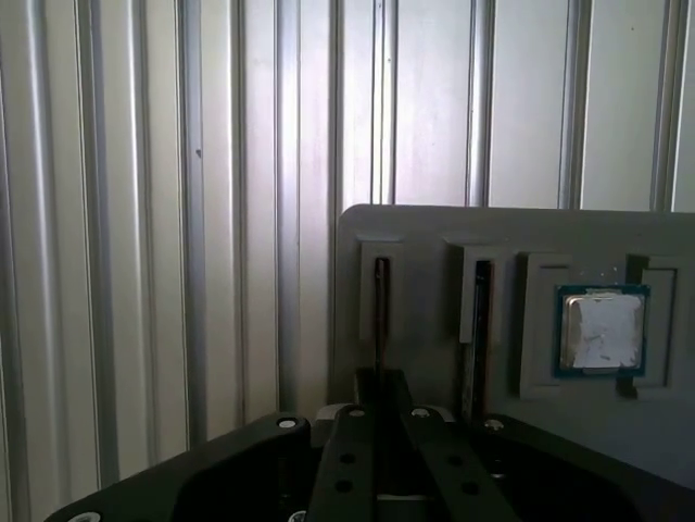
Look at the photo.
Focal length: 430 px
Q1. Width across the square silver chip, please.
A1. Somewhere near 32 millimetres.

Q2. The ram seen at (380, 314) to the grey plastic holder seen at (436, 227), how far?
A2. That's roughly 42 millimetres.

Q3. What's the range from the camera to the square silver chip?
A3. Around 164 millimetres.

